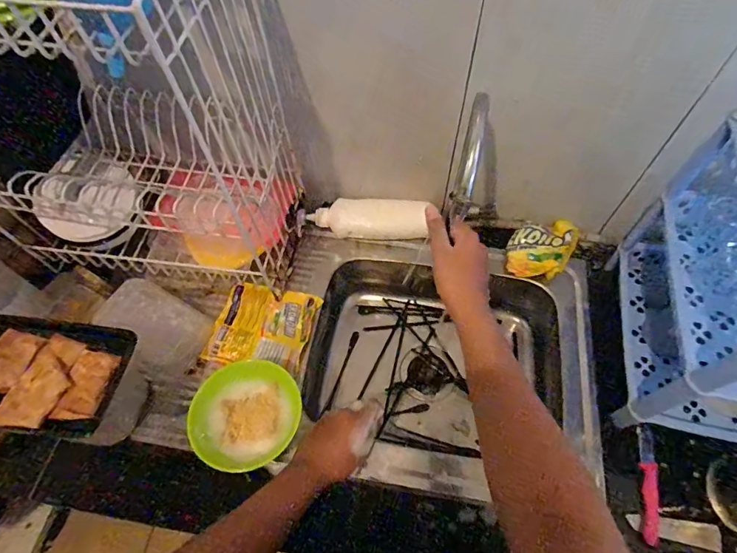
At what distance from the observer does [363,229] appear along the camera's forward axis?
0.802m

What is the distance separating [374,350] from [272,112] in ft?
1.563

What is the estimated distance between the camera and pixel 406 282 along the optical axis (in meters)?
0.906

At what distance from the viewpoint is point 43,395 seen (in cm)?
50.1

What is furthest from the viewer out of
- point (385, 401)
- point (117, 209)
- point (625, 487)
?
point (385, 401)

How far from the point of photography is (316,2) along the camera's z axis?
23.25 inches

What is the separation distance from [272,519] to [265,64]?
576 millimetres

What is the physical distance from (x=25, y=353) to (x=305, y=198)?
494mm

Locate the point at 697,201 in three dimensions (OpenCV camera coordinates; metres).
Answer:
(0.454, -0.103, 0.582)

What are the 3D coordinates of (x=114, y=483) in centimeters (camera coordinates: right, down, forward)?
(-37.3, 30.4, 63.8)

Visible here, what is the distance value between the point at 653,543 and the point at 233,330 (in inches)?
27.05

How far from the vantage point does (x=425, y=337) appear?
867 mm

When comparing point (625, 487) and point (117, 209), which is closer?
point (625, 487)

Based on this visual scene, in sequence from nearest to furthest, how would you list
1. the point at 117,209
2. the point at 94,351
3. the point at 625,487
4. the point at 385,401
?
1. the point at 94,351
2. the point at 625,487
3. the point at 117,209
4. the point at 385,401

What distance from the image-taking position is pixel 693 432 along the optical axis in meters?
0.597

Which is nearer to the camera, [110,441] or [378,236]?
[110,441]

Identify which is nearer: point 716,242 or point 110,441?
point 716,242

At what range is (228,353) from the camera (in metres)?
0.717

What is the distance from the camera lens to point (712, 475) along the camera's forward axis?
583 mm

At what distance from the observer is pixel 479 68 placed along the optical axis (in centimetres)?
67.6

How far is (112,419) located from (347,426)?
35.9 cm

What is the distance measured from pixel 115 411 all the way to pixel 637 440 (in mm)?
781

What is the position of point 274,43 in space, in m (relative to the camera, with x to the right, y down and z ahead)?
(-0.130, -0.322, 0.596)
